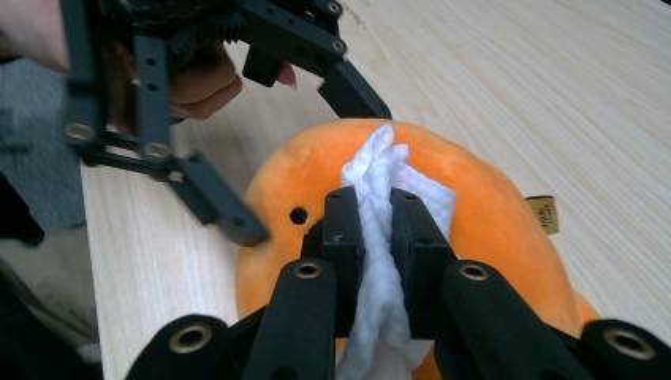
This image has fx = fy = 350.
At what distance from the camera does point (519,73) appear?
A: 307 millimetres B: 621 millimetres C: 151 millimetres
A: 307 millimetres

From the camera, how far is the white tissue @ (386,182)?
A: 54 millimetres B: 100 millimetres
B: 100 millimetres

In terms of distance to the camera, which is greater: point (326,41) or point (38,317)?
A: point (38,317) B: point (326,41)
A: point (38,317)

